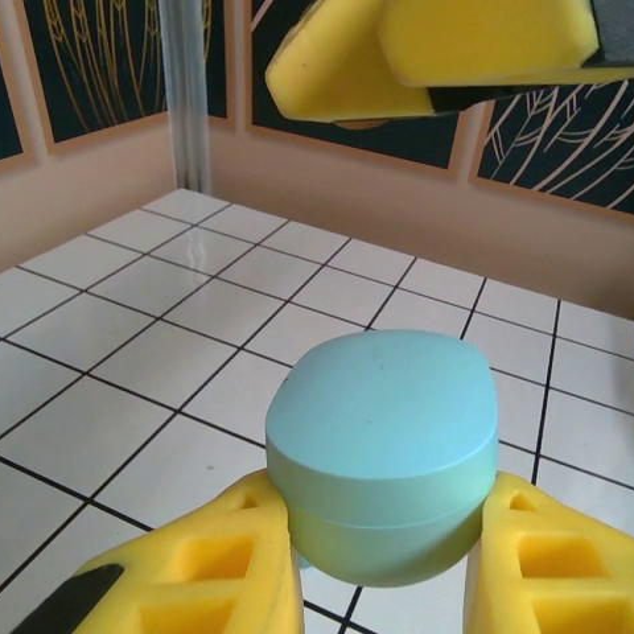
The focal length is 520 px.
**Question:** Where along the depth axis is the teal case, counting from the camera?
**Answer:** 7.3 cm

**Question:** To pick up the teal case, how wide is it across?
**Answer:** 3.5 cm

